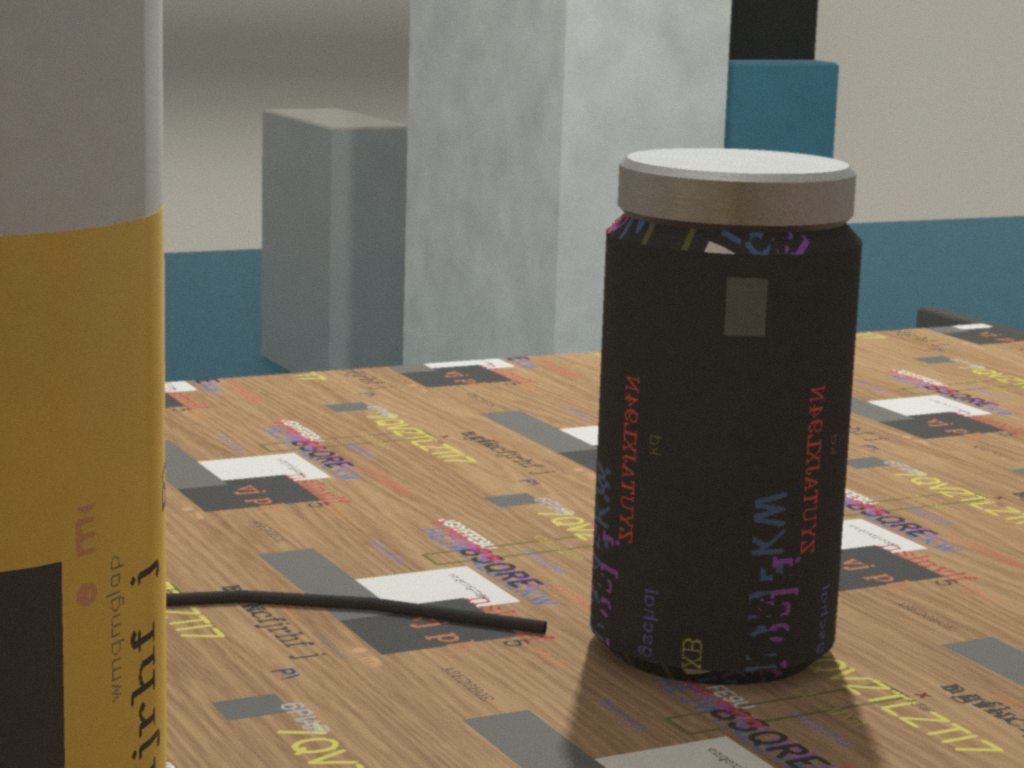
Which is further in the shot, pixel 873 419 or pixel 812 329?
pixel 873 419

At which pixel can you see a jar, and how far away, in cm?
(724, 412), 53.4 cm

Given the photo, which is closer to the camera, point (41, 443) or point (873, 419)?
point (41, 443)

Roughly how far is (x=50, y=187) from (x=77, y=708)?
8.3 cm

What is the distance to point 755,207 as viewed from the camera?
1.725 feet

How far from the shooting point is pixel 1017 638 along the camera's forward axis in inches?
23.68

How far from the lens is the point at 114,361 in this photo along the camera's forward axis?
1.061 ft

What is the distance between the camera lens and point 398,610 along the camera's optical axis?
0.603 metres

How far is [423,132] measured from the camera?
257.8 cm

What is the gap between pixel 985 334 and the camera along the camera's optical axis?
106.3 cm

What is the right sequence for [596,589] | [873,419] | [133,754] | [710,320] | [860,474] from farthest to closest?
[873,419] > [860,474] > [596,589] > [710,320] > [133,754]

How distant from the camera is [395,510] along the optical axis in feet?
2.335

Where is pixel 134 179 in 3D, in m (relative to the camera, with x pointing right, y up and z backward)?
(-0.059, 0.032, -0.323)

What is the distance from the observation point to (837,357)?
0.544 m

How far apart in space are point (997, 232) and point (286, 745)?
19.466 ft

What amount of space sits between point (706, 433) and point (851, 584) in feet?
0.436

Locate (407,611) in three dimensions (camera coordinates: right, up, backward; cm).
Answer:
(-3.0, -6.6, -60.3)

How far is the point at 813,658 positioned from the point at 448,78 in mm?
1998
